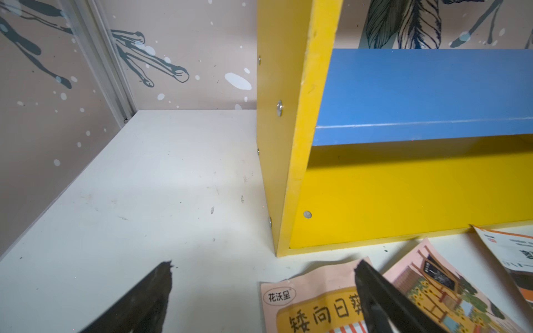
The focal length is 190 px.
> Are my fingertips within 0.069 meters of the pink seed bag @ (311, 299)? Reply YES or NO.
NO.
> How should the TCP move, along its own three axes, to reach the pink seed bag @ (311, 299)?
Right: 0.042 meters, down: 0.084 meters, forward: 0.032 meters.
